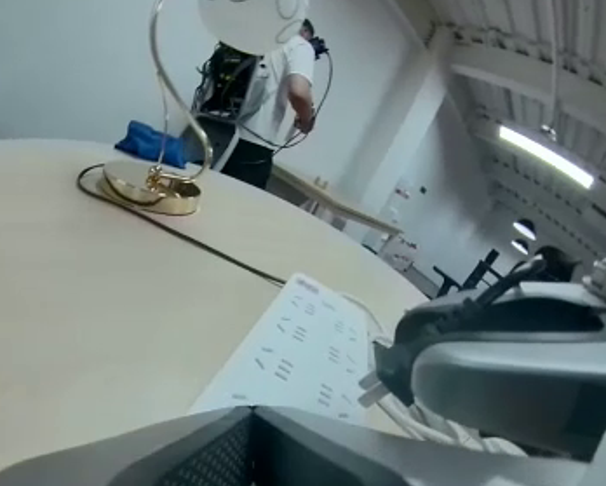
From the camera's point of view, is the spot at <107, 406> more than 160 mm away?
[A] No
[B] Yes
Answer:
A
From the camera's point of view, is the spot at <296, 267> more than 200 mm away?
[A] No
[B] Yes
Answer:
B
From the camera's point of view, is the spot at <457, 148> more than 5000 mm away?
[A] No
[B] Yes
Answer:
A
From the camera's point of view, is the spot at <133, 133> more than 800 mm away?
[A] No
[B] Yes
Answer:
A
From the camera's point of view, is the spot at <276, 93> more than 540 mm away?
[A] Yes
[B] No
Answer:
A
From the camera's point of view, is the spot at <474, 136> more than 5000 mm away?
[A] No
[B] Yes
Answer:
A
